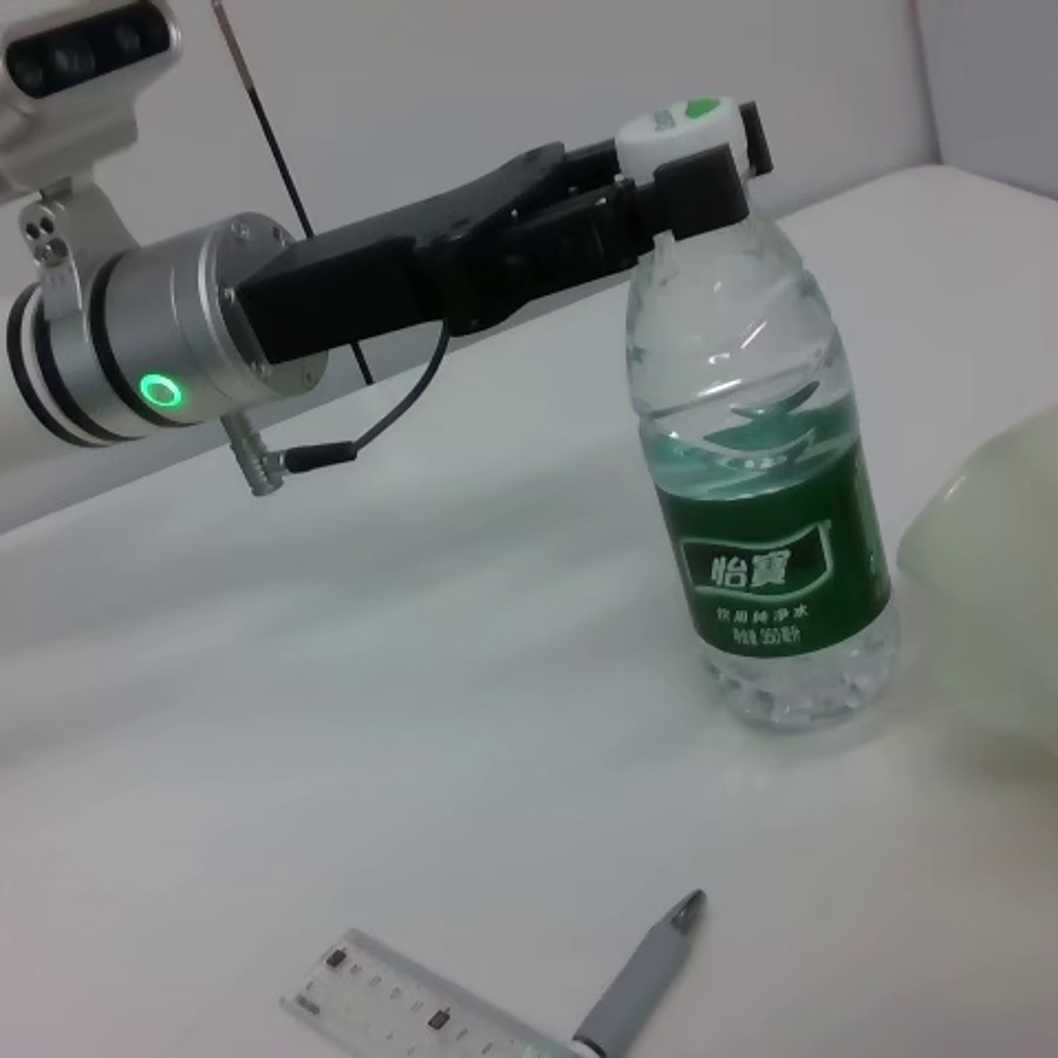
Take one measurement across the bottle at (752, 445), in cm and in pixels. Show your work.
Physical size: about 18.3 cm
Edges: (684, 104), (809, 726)
Apparent size = sqrt((809 - 684)^2 + (726 - 104)^2) = 634 px
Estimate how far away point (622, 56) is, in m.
0.731
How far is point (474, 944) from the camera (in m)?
0.381
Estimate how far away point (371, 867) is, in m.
0.421
